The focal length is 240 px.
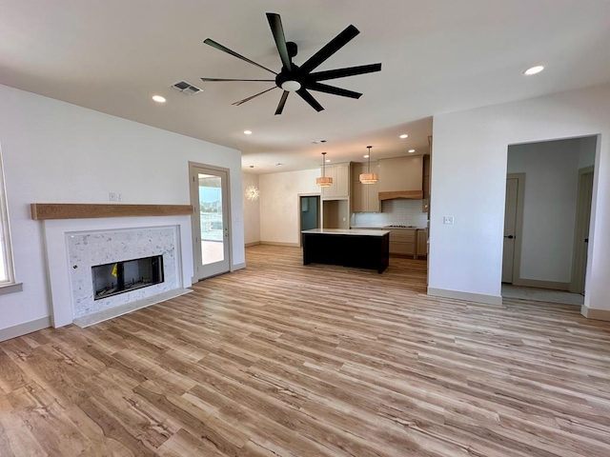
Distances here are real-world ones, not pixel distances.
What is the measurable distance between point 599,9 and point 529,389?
292 centimetres

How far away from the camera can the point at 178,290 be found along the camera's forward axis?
176 inches

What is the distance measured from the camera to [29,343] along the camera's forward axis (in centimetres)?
274

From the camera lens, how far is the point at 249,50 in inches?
89.4

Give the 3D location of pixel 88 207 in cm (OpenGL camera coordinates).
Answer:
(-297, 29, -336)

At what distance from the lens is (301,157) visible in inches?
279

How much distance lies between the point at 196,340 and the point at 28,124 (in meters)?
3.31

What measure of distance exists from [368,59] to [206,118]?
2632mm

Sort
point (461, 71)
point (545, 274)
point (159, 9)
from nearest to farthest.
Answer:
point (159, 9), point (461, 71), point (545, 274)

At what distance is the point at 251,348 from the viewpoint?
8.45 ft

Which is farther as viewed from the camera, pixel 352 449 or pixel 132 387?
pixel 132 387

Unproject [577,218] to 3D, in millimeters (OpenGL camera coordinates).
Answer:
(4531, 167, -4074)

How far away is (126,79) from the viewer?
271 cm

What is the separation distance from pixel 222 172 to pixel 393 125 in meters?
3.70

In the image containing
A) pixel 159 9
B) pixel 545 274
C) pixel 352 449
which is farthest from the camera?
pixel 545 274

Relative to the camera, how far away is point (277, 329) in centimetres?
297

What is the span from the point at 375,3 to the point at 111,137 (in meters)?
3.96

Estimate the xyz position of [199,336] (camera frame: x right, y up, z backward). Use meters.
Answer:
(-1.23, -1.26, -2.85)

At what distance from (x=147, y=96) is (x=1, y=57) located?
1.18 metres

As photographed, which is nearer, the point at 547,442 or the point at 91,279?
the point at 547,442

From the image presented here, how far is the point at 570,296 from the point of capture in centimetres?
397

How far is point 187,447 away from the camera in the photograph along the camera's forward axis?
4.95 ft

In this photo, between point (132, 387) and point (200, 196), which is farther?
point (200, 196)
